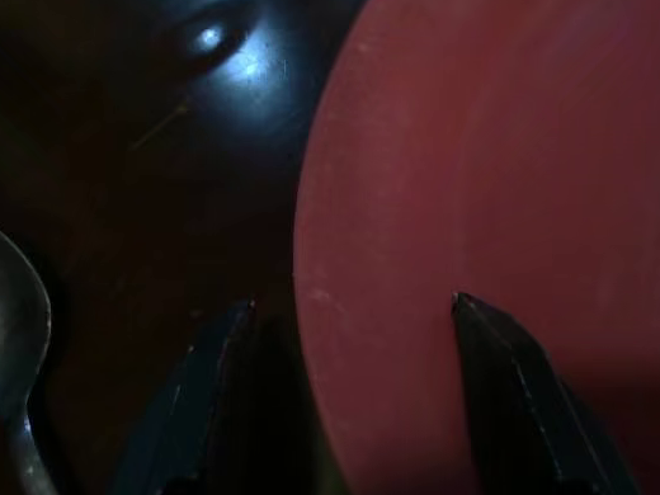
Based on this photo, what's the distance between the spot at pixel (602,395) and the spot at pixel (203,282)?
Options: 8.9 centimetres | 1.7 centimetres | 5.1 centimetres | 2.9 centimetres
8.9 centimetres
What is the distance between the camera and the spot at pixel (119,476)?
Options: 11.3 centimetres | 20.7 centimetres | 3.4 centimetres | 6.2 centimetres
6.2 centimetres
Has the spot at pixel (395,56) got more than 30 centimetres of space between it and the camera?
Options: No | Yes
No
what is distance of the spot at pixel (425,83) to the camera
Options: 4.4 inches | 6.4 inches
4.4 inches
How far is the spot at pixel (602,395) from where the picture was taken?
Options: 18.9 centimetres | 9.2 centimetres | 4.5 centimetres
9.2 centimetres
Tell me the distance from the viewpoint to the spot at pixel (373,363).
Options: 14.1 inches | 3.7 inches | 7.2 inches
3.7 inches
